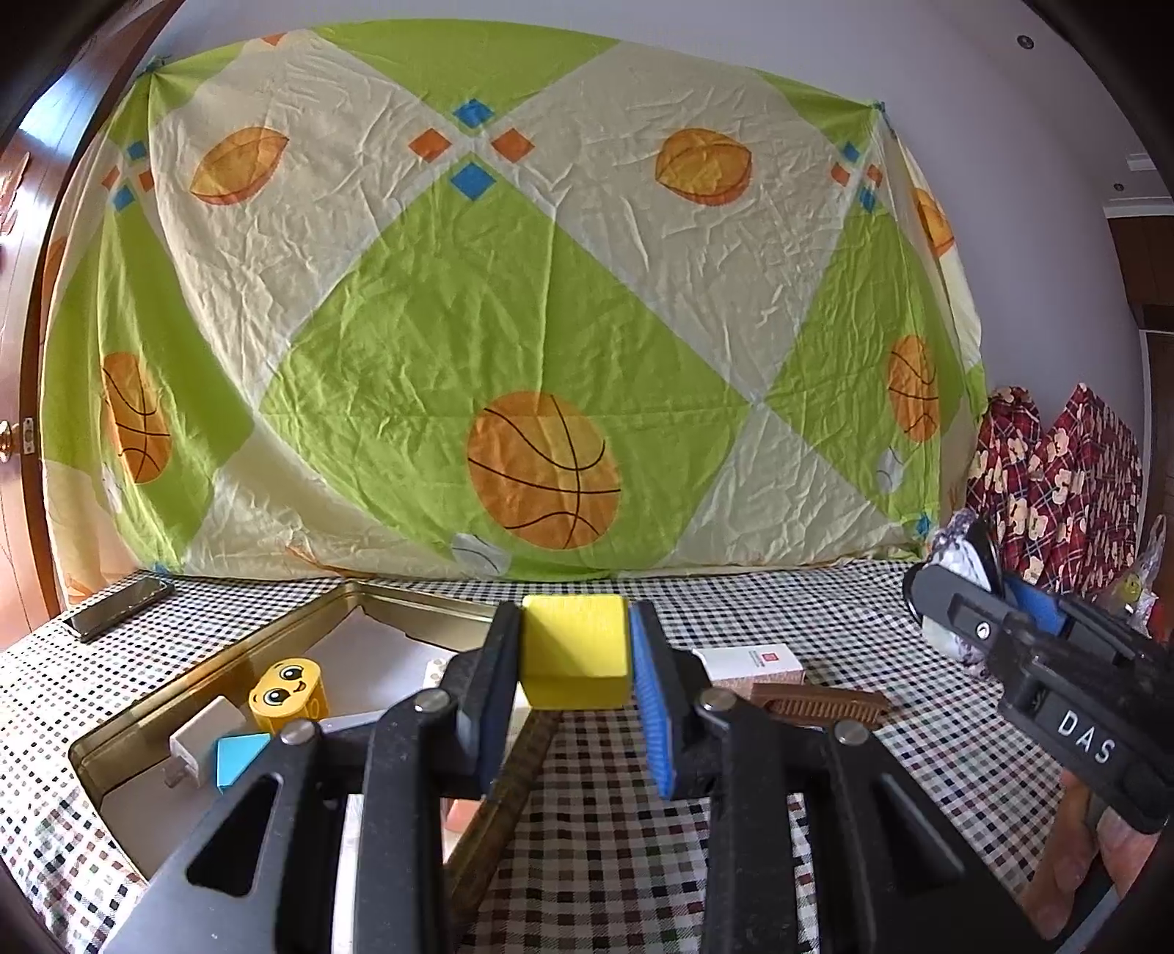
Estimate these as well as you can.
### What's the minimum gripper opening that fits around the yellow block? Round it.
I'd estimate 3 centimeters.

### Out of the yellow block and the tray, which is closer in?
The yellow block is nearer the lens.

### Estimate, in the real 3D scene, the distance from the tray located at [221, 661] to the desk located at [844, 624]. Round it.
Just about 53 centimeters.

